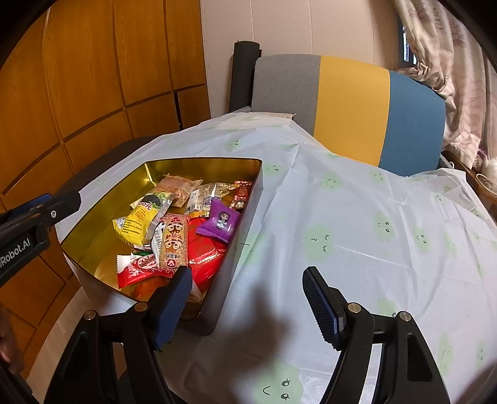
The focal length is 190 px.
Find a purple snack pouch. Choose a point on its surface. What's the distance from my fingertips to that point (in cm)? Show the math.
Where the fingertips would meet: at (248, 269), depth ≈ 12.9 cm
Purple snack pouch: at (221, 222), depth ≈ 24.0 cm
Forward = object depth − fingertip depth = 24.0 − 12.9 = 11.1 cm
Right of the fingertips ≈ -3.3 cm
Down from the fingertips ≈ -3.0 cm
Total distance = √(forward² + right² + down²) = √(11.1² + (-3.3)² + (-3.0)²) = 12.0 cm
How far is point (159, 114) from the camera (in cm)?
97.9
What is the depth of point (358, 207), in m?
0.299
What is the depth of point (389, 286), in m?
0.187
